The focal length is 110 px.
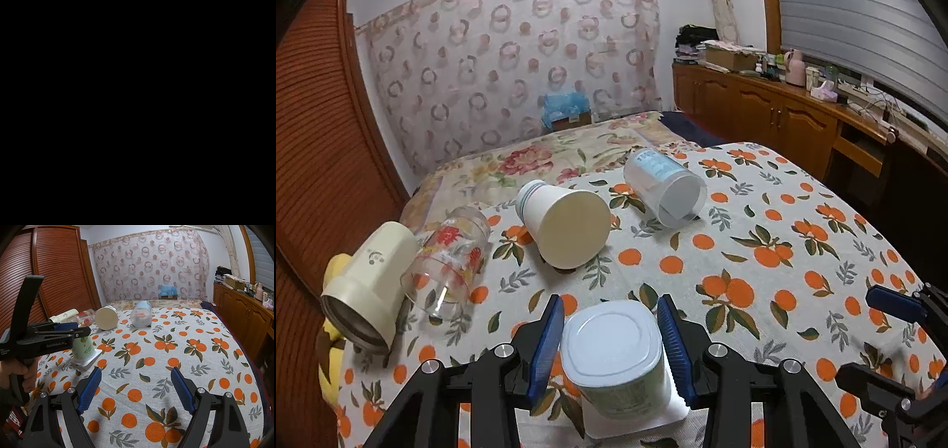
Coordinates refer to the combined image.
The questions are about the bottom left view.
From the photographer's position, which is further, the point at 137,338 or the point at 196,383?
the point at 137,338

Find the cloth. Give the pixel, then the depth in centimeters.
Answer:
(154, 349), 21.4 centimeters

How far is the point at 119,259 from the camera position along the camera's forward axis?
174.5cm

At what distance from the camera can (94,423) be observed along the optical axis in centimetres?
10.2

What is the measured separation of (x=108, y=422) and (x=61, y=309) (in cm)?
112.2

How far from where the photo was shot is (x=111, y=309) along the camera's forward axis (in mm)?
292

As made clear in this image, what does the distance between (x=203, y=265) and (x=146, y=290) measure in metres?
1.303

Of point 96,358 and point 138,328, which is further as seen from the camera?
point 138,328

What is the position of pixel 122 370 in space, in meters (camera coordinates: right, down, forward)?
(-0.026, 0.060, 0.181)

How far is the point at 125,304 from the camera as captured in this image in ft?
4.586

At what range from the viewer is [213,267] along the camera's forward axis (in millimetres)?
1345

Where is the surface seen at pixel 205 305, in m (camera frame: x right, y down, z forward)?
(0.846, -0.387, 1.073)

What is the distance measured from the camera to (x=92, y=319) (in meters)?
0.375

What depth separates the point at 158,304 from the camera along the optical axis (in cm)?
126.8

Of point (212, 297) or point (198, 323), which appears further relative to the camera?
point (212, 297)

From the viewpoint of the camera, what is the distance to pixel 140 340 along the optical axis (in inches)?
9.66

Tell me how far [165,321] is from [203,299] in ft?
6.763

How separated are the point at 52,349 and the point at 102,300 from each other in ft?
8.201
